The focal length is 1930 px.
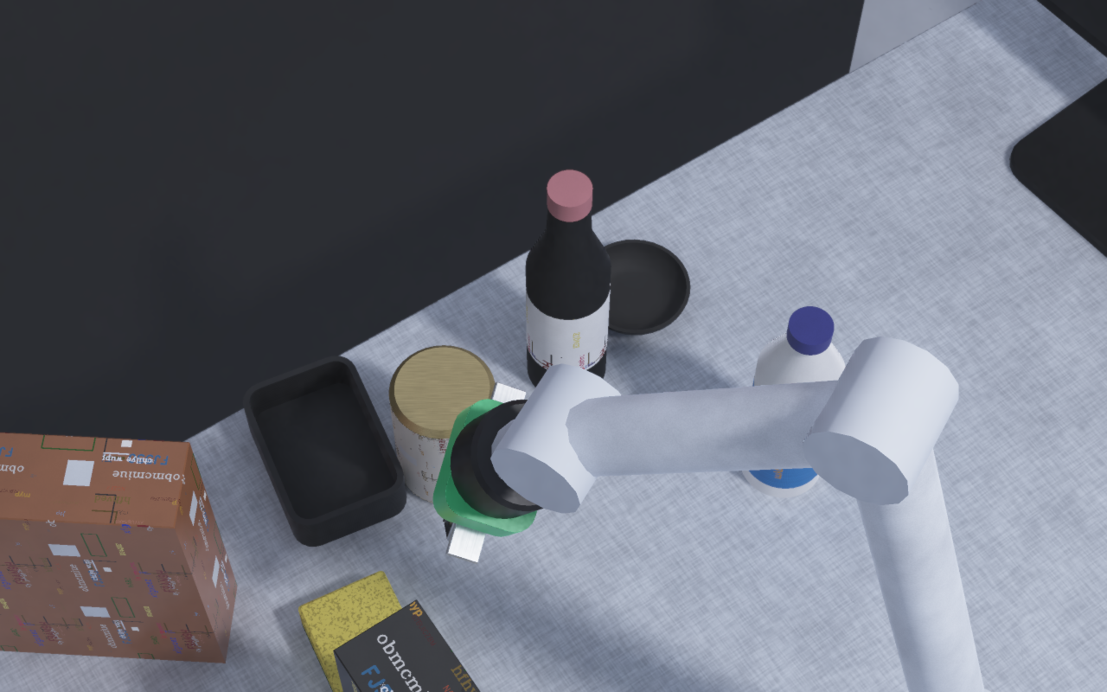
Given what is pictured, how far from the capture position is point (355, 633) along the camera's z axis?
1.32 meters

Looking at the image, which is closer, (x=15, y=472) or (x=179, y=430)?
(x=15, y=472)

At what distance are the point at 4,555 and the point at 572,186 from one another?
0.43 metres

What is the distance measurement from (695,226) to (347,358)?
30.5cm

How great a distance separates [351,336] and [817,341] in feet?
3.27

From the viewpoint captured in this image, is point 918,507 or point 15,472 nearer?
point 918,507

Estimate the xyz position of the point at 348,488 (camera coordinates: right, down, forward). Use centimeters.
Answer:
(-15.0, 10.4, 140.9)

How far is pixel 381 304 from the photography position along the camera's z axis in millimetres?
2156

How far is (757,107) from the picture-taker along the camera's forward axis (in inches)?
91.60

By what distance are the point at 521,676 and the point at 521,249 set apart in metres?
0.97

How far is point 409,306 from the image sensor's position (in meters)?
2.20

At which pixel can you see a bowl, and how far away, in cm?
(645,287), 149.8 cm

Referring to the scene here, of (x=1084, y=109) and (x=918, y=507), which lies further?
(x=1084, y=109)

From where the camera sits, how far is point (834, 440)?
89.9 cm

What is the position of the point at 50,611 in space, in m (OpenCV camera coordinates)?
(-0.333, 0.176, 1.279)

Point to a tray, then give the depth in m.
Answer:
(325,451), 1.424 m

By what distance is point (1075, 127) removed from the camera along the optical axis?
5.160 feet

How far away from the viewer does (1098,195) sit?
1.54m

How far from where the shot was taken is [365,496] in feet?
4.61
